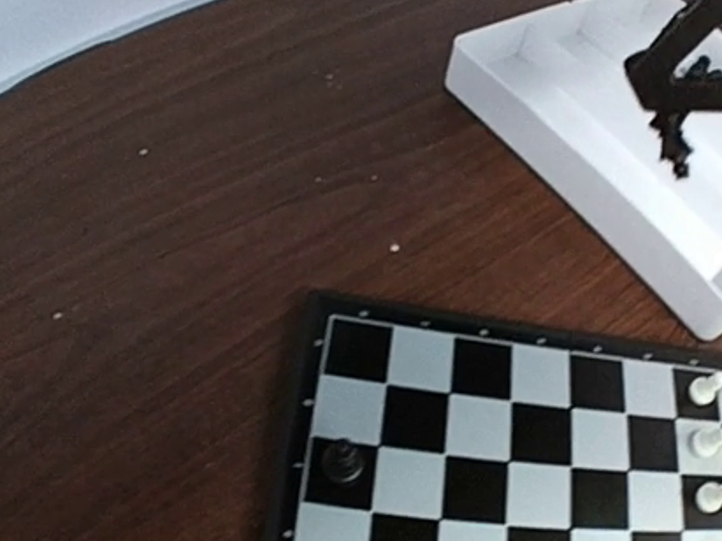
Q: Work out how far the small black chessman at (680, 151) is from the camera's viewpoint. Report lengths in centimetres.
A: Roughly 17.5 cm from the viewpoint.
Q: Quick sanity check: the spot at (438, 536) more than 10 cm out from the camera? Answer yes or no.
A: yes
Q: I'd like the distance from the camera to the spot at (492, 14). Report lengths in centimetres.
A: Its depth is about 48.2 cm.
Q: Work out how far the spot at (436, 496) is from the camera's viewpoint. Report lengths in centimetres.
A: Roughly 25.7 cm from the viewpoint.
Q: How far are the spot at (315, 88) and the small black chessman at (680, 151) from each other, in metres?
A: 0.290 m
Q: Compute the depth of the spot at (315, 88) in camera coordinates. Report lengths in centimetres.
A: The camera is 41.2 cm from the spot at (315, 88).
